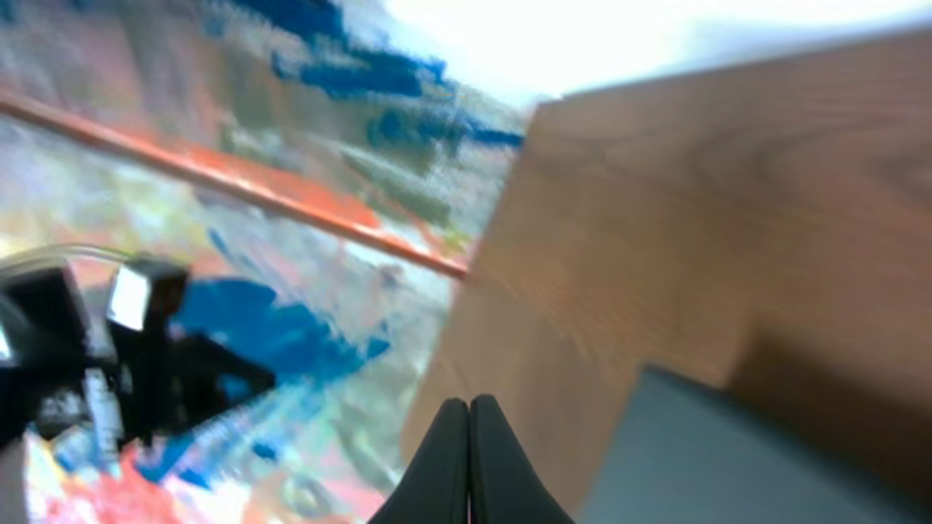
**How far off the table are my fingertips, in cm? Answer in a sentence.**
I'd estimate 29.7 cm.

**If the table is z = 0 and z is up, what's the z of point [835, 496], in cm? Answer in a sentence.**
Its height is 8.1 cm.

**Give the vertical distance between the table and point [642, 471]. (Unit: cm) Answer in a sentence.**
Its height is 8.1 cm.

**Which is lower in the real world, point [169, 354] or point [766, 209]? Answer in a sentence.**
Point [766, 209] is lower.

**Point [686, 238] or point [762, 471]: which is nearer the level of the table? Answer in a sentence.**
Point [686, 238] is lower.

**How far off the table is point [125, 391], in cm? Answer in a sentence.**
It's 41.7 cm up.

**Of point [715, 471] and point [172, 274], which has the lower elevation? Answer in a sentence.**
It's point [715, 471].

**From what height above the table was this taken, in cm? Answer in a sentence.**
The camera is at 33.7 cm.

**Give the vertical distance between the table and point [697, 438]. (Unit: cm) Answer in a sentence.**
It's 8.1 cm up.

